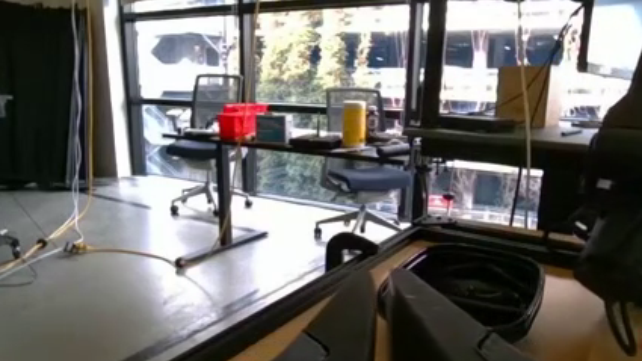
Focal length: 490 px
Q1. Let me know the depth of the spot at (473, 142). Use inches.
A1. Approximately 43.7 inches.

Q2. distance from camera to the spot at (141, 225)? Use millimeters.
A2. It's 3474 millimeters away.

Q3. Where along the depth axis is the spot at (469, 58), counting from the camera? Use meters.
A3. It's roughly 3.084 meters from the lens.

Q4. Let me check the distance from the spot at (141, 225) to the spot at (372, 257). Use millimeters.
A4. Looks like 3098 millimeters.

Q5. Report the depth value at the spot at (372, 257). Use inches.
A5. I'd estimate 27.2 inches.

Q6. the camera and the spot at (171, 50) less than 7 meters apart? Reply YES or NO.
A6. YES

